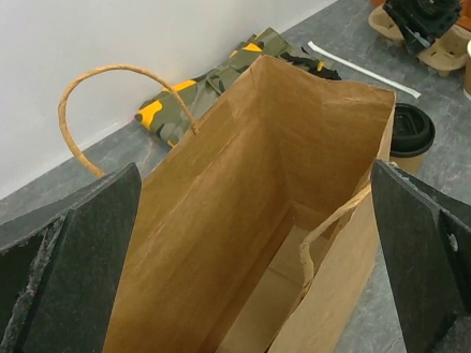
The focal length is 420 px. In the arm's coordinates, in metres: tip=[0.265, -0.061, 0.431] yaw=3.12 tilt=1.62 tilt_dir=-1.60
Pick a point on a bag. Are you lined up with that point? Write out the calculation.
Bag: pixel (220, 297)
Where the gripper would land if lowered vertically: (297, 333)
Offset right in the image ~ -0.092 m
Offset up in the image ~ 0.080 m
Image right, in the arm's axes = (cos(yaw), sin(yaw)) = (cos(3.12), sin(3.12)) = (-1.000, 0.022)
Image up, in the arm's axes = (-sin(yaw), cos(yaw)) = (-0.022, -1.000)
Move = offset right * image right + offset up * image up = -0.092 * (-1.000, 0.022) + 0.080 * (-0.022, -1.000) = (0.090, -0.082) m
Goal = tip + move = (0.265, -0.061) + (0.090, -0.082) = (0.355, -0.143) m
Length of the move = sqrt(0.090**2 + (-0.082)**2) = 0.122 m
Lined up (within 0.02 m)? 0.122 >= 0.02, so no
